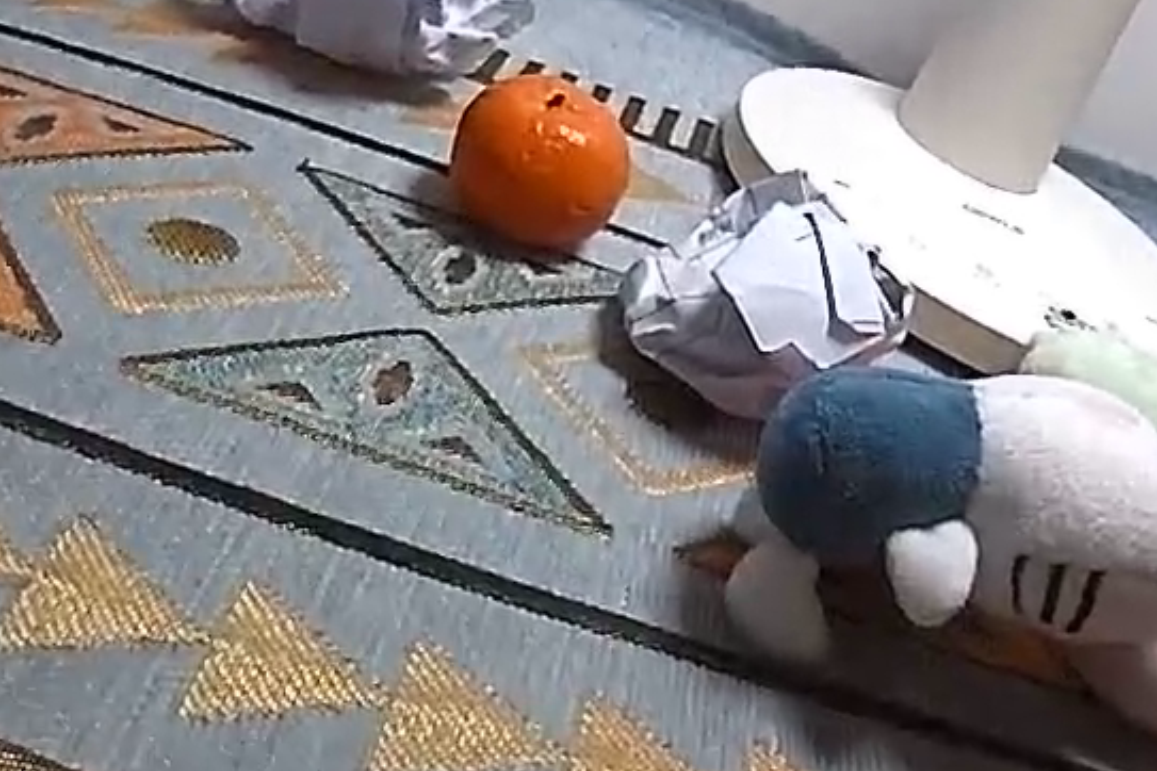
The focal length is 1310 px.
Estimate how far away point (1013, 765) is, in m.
0.217
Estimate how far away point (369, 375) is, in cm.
22.6
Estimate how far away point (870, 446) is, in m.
0.195
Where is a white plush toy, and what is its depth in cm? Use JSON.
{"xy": [1006, 497], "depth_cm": 19.3}
